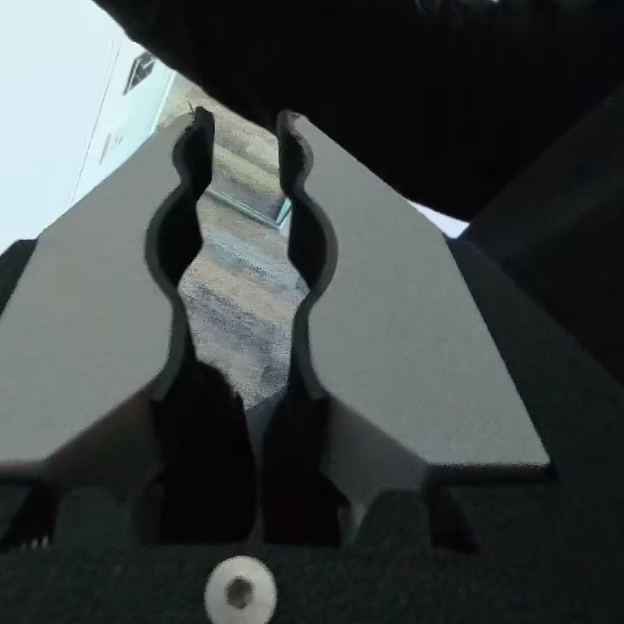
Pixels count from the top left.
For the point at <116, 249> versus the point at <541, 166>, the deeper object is the point at <541, 166>.
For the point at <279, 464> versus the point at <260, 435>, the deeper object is the point at <260, 435>.
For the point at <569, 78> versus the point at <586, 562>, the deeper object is the point at <569, 78>.
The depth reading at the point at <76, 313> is 81 mm.
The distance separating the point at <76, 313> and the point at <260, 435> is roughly 220 mm.
